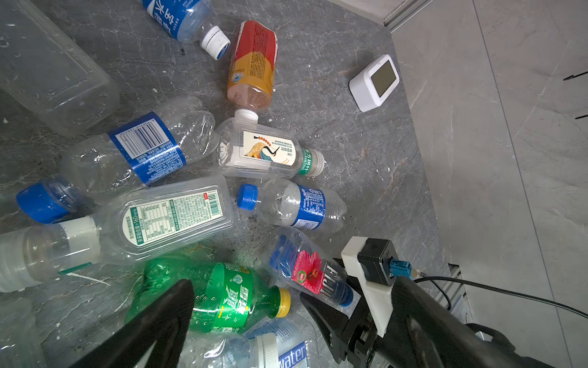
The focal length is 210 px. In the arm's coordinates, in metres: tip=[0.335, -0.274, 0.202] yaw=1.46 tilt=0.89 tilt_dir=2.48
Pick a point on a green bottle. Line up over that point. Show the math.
Green bottle: pixel (235, 299)
Where the gripper would land: (206, 256)
Gap right in the picture ≈ 0.020 m
Gap up in the picture ≈ -0.033 m
Picture right, in the arm's axes = (cos(yaw), sin(yaw)) = (cos(1.46), sin(1.46)) = (0.111, 0.994)
Picture up, in the arm's axes = (-sin(yaw), cos(yaw)) = (-0.994, 0.111)
Move = gap right × picture right + gap up × picture up = 0.020 × (0.111, 0.994) + (-0.033) × (-0.994, 0.111) = (0.035, 0.016) m
Target = tip + move = (0.335, -0.274) + (0.035, 0.016) = (0.370, -0.258) m
Distance to move = √(0.035² + 0.016²) = 0.038 m
Lined up already (within 0.02 m)? 0.038 ≥ 0.02, so no
